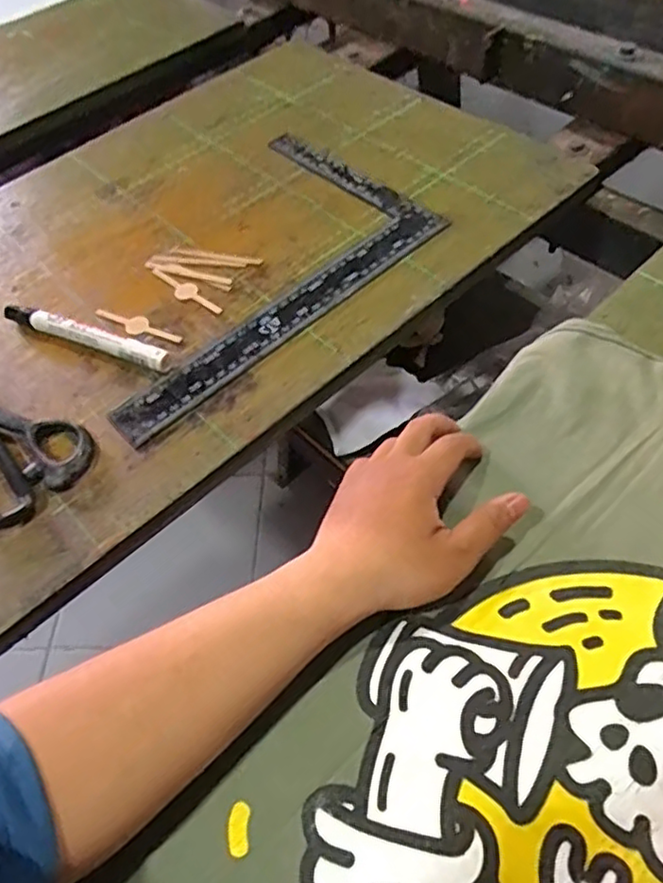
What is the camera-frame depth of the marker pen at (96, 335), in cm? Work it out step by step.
Edge pixels: (4, 308), (166, 362)
Real span across the view ≈ 12.4 cm
Apparent span = √((166 − 4)² + (362 − 308)²) = 171 px
Focal length ≈ 640 px
Depth = focal length × real span / apparent span = 640 × 12.4 / 171 = 46.4 cm
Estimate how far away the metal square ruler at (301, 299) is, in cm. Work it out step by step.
Edge pixels: (111, 424), (417, 204)
Real span across the view ≈ 29.9 cm
Apparent span = √((417 − 111)² + (424 − 204)²) = 377 px
Depth = focal length × real span / apparent span = 640 × 29.9 / 377 = 50.8 cm
